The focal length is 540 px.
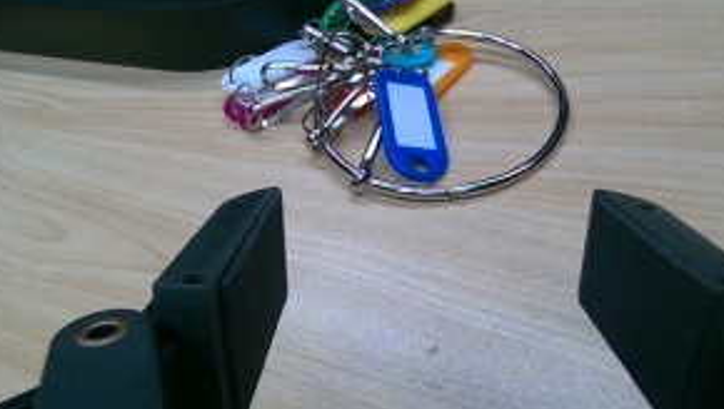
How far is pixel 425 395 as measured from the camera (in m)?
0.127

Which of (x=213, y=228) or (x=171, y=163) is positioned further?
(x=171, y=163)

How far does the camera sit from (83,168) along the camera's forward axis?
0.214 m

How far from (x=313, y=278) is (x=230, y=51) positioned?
0.128m

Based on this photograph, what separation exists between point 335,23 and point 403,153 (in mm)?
89

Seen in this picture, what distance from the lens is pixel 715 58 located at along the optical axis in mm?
189

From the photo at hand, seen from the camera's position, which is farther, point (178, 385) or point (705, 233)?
point (705, 233)

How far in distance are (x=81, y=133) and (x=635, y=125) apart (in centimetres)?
21.4

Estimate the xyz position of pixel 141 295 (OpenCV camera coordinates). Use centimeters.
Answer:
(-6.6, 2.7, 16.5)

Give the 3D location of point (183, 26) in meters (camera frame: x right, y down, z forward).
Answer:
(-0.074, -0.075, 0.232)

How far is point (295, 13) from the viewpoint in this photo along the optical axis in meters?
0.234

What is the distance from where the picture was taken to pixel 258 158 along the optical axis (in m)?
0.198

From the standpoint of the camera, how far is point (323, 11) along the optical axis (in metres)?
0.240

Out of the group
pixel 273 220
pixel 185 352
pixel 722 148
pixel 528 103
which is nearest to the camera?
pixel 185 352

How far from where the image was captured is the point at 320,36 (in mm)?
219

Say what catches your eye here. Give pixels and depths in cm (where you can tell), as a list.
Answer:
- tray (136,43): 24.8 cm
- ring (565,115)

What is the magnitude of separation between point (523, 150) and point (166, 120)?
0.143 m

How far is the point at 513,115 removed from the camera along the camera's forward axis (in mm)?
189
